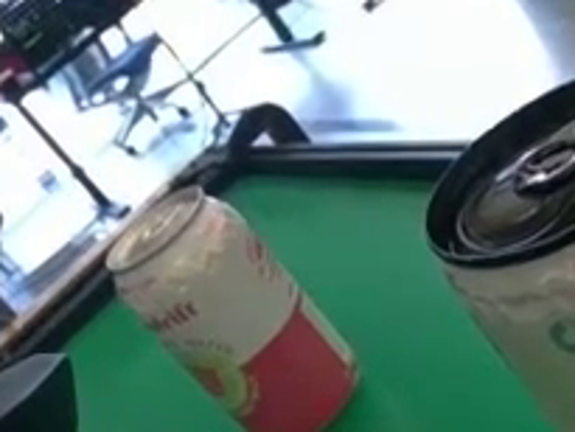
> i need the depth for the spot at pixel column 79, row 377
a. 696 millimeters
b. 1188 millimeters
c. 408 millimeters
a
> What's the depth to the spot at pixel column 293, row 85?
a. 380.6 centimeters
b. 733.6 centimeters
a
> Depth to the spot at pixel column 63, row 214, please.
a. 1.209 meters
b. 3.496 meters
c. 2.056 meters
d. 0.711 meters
b
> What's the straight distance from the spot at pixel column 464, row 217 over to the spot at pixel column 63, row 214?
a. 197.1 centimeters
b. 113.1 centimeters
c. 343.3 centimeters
c
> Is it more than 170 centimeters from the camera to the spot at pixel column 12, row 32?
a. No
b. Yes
b
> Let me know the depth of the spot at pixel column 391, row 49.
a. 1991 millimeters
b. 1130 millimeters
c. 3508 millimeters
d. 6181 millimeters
c
